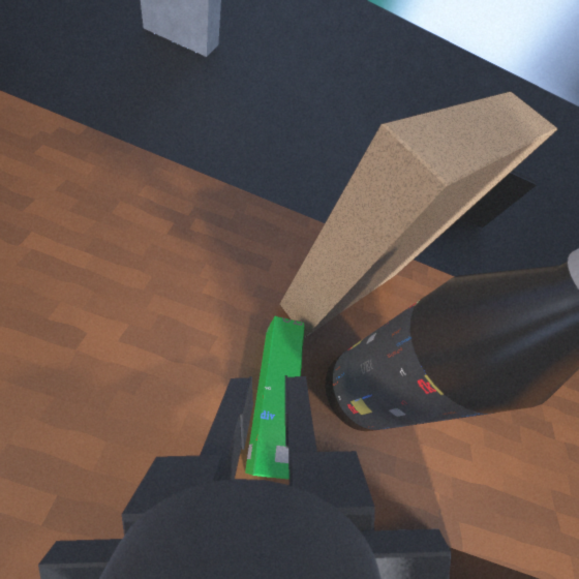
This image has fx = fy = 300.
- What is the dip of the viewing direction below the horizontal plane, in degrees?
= 57
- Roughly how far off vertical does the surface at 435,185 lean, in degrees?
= 1
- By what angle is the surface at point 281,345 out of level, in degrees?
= 0
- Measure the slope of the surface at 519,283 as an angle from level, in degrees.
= 64
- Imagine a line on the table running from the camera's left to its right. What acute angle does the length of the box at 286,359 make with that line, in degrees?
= 84
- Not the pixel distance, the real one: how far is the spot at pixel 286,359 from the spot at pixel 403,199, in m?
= 0.12
